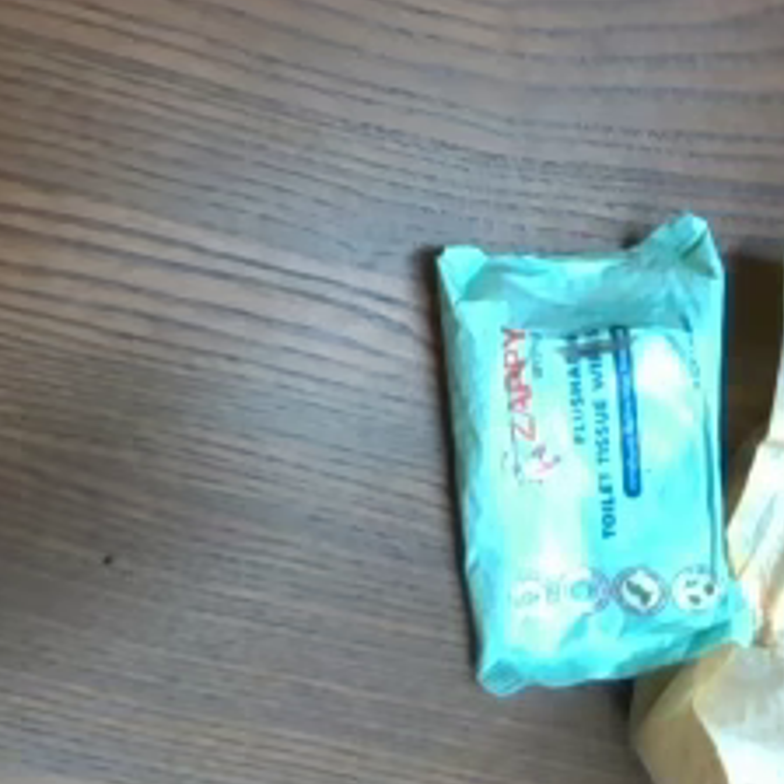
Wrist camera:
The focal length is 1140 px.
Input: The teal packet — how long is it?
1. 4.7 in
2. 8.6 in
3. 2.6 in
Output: 1. 4.7 in
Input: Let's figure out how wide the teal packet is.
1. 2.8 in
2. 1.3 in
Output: 1. 2.8 in
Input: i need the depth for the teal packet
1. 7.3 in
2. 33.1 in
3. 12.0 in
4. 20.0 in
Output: 3. 12.0 in
